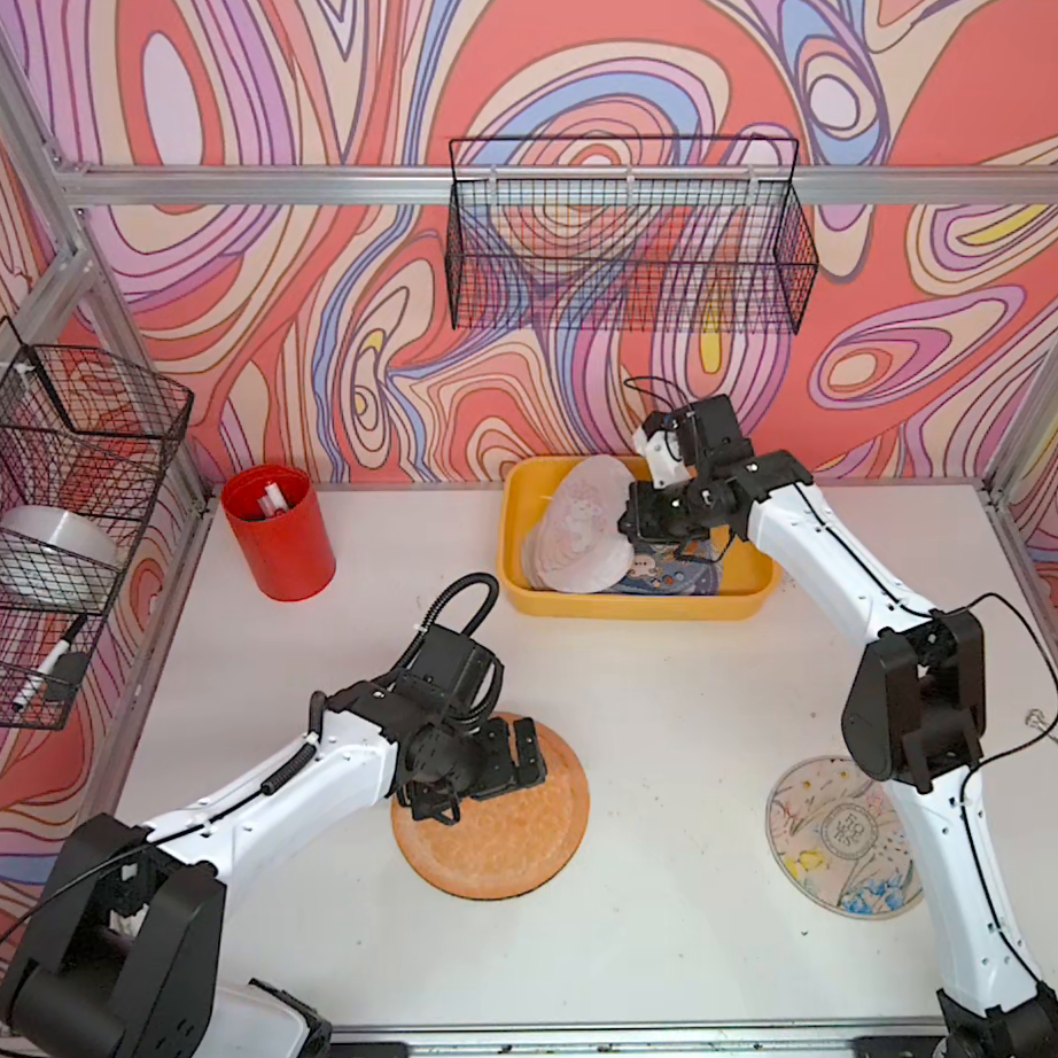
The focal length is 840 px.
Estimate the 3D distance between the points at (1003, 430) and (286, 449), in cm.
103.2
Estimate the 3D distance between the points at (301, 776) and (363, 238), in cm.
68.1
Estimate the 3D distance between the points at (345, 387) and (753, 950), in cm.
84.4
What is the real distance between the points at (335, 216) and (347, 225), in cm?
1.5
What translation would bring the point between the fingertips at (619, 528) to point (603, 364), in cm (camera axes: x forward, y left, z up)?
11.1, 1.4, 22.4
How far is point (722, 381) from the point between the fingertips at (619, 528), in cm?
28.6
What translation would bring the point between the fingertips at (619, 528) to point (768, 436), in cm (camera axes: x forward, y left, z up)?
19.7, -22.8, 14.1
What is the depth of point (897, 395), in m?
1.16
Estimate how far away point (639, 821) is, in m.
0.92
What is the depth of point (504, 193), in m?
0.90
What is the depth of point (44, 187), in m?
0.89
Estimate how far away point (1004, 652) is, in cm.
63.3
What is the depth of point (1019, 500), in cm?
123.1
